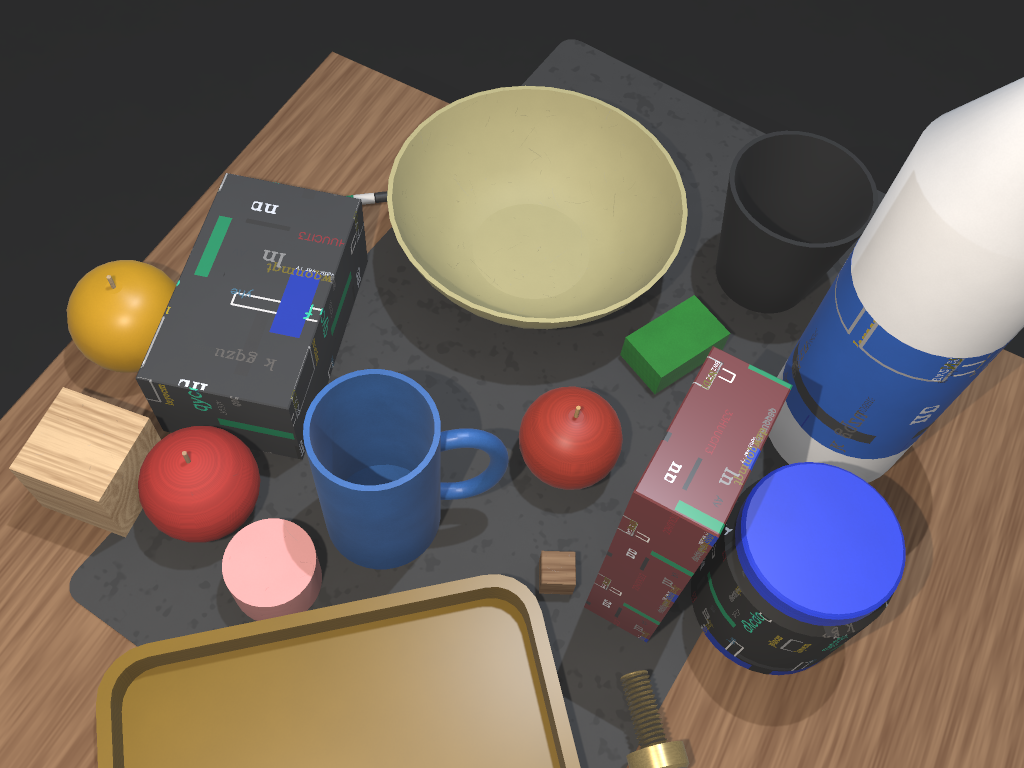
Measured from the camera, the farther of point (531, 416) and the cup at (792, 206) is the cup at (792, 206).
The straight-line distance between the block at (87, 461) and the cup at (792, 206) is 0.466 m.
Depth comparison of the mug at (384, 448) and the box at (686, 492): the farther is the mug.
